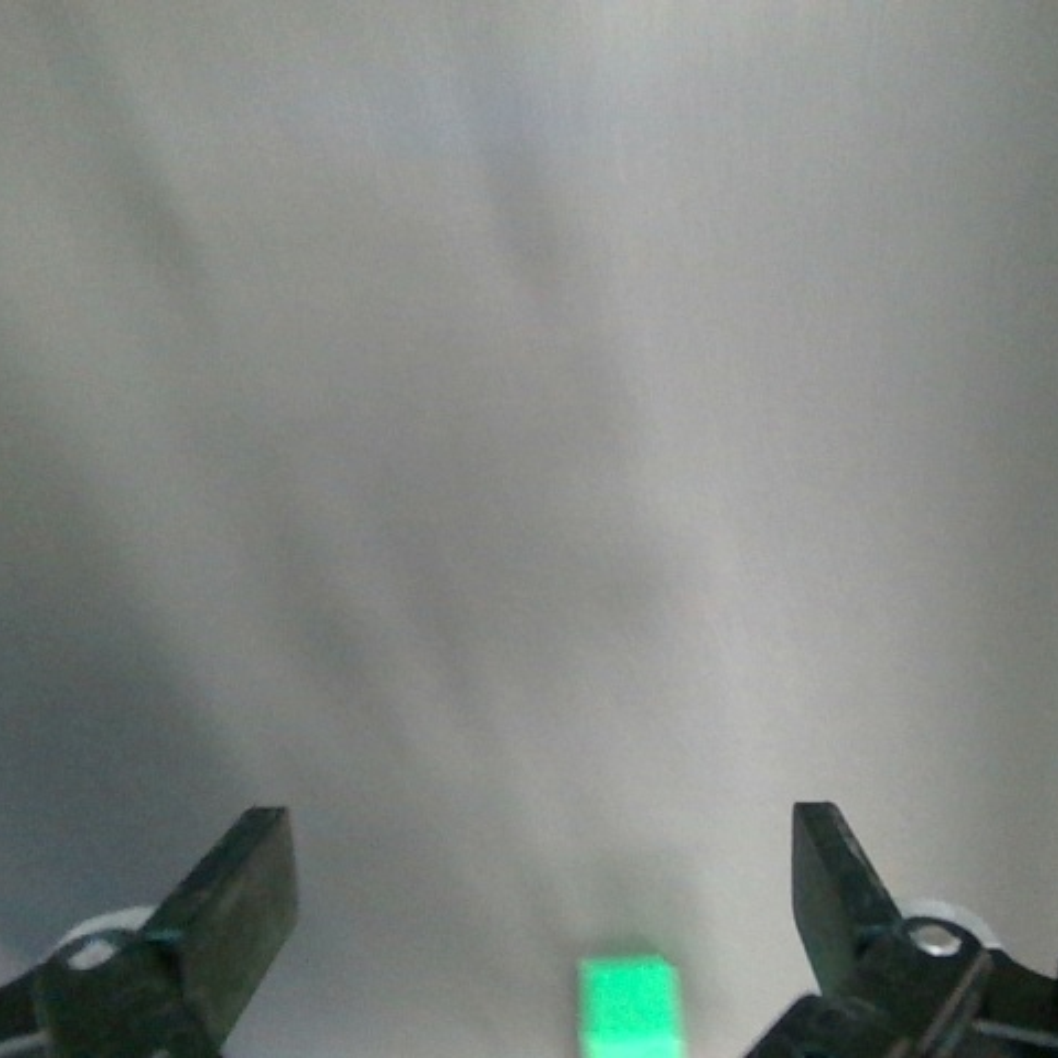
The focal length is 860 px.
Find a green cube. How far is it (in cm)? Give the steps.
Position in the image: (631, 1003)
Opposite edges: (578, 1005), (682, 1005)
Size in the image = 682 − 578 = 104 px
Physical size ≈ 4.2 cm
Depth = focal length × physical size ÷ size in the image = 860 × 4.2 ÷ 104 = 34.7 cm
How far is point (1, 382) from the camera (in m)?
0.241
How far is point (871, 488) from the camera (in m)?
0.265
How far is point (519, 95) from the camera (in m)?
0.214
